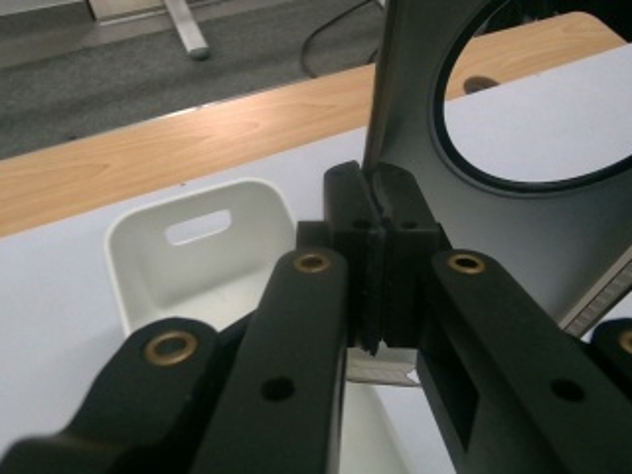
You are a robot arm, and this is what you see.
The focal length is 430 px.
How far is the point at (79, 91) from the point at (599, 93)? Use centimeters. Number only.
136.2

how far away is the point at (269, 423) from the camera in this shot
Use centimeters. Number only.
5.0

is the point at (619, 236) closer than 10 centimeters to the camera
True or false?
false

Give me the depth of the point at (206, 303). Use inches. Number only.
12.0

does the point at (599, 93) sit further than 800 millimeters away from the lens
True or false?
false

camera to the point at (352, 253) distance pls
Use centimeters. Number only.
8.9

